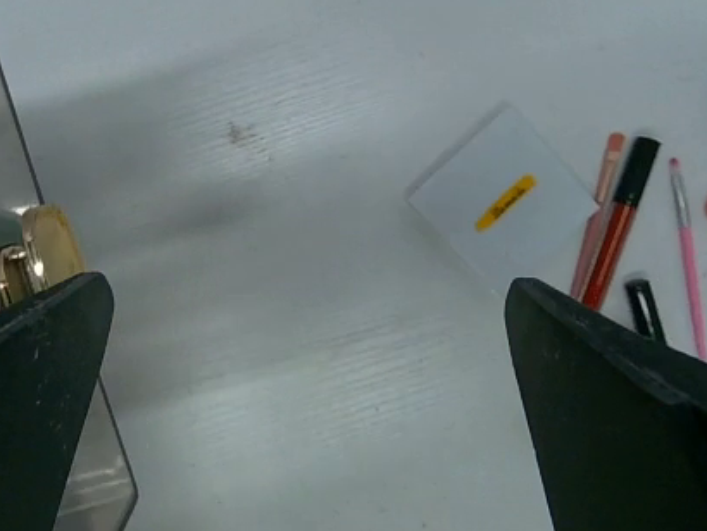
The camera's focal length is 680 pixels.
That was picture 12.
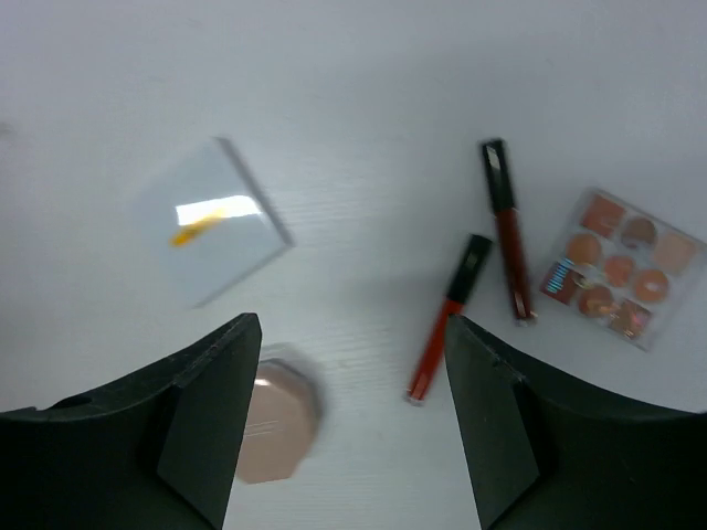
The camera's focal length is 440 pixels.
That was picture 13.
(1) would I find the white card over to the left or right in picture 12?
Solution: Right
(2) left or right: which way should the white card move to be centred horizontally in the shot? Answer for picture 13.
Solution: Right
